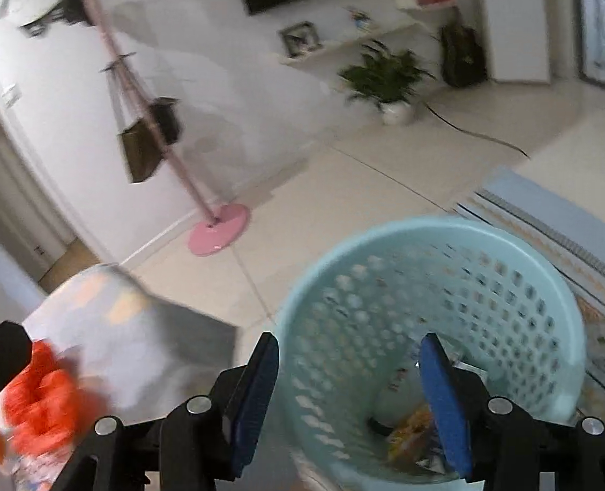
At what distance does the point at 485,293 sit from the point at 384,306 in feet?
0.394

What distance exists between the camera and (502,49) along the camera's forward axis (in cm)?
168.2

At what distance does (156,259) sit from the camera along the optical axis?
5.718 ft

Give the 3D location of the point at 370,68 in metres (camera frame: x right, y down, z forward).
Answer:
(0.333, -0.967, 1.584)

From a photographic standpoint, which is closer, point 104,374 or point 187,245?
point 104,374

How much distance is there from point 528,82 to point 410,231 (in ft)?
7.896

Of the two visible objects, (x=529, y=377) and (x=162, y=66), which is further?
(x=162, y=66)

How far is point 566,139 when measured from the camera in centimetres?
68.6

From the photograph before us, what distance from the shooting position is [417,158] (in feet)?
4.997

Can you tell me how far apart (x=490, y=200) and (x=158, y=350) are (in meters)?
0.694

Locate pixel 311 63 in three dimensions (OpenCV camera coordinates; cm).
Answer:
(1.5, -100.0, 162.4)

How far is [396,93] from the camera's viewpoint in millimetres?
1610

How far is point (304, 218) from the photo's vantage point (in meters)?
1.494

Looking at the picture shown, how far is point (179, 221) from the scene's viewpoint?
1.779 metres

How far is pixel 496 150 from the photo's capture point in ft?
4.507

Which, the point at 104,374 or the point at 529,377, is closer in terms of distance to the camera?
the point at 104,374

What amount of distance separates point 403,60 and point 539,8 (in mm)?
1155

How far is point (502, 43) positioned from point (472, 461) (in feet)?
8.273

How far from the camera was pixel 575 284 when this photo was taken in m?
0.426

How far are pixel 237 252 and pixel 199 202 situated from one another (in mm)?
334

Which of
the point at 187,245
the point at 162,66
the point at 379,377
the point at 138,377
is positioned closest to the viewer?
the point at 138,377

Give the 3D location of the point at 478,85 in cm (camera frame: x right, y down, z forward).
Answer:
(123.9, -121.2, 196.8)

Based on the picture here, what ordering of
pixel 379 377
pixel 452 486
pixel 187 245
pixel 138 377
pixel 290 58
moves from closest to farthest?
pixel 452 486 → pixel 138 377 → pixel 379 377 → pixel 290 58 → pixel 187 245
